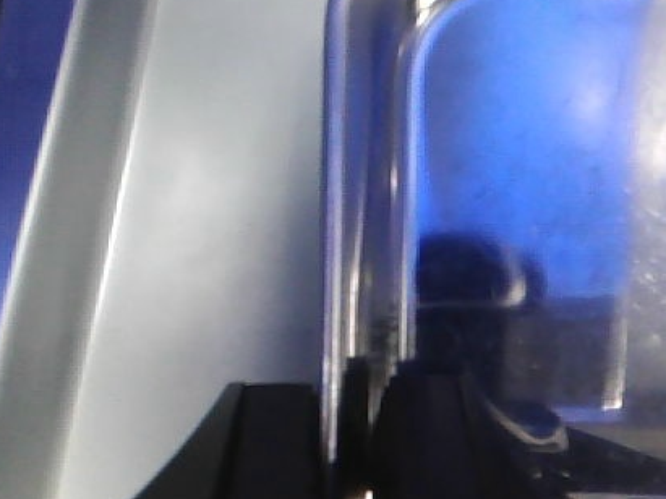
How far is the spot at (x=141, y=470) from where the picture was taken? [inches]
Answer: It's about 6.4 inches away.
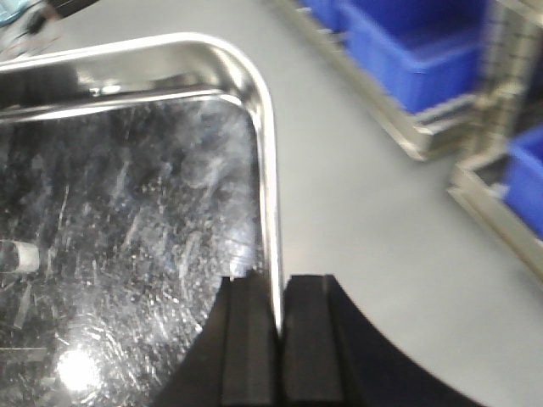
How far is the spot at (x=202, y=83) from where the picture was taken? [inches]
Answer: It's about 6.7 inches away.
